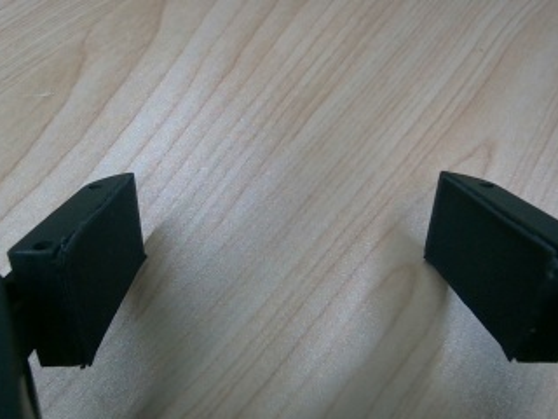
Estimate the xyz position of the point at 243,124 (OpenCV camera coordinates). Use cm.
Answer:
(-1.2, -2.7, 12.1)

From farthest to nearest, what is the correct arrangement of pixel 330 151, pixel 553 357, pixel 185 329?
pixel 330 151 → pixel 185 329 → pixel 553 357

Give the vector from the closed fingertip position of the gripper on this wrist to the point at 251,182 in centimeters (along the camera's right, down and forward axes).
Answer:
(-0.8, -0.3, 0.5)

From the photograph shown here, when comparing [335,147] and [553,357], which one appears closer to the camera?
[553,357]

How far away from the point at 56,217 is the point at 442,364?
0.308 ft

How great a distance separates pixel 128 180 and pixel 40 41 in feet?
0.285

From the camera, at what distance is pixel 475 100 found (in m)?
0.130

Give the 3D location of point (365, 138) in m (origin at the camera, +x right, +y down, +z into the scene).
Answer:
(0.027, -0.022, 0.121)

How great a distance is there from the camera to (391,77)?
0.432 feet

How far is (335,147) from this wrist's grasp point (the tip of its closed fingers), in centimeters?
2.6

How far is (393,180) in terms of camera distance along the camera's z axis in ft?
0.379

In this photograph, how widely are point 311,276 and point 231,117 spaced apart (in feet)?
0.186

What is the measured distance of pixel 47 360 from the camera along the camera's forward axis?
0.217 ft

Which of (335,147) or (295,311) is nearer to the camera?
(295,311)

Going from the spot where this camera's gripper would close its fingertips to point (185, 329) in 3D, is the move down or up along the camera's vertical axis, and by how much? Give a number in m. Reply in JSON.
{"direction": "down", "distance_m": 0.035}

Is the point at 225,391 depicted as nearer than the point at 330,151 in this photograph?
Yes

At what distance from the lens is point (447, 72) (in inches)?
5.28

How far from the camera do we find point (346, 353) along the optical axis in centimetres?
9.5

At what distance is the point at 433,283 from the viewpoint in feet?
0.338

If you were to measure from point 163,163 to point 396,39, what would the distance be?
0.095m

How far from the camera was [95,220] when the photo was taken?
7.1cm

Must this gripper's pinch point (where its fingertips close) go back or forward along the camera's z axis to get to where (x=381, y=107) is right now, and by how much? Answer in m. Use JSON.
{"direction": "forward", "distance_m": 0.019}

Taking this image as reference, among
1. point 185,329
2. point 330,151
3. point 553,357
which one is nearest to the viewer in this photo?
point 553,357

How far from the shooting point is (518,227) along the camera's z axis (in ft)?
0.232

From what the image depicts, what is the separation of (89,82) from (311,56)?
0.251 feet

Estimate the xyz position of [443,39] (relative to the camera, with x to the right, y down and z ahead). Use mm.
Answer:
(60, -62, 141)

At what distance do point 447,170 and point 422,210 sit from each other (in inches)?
0.66
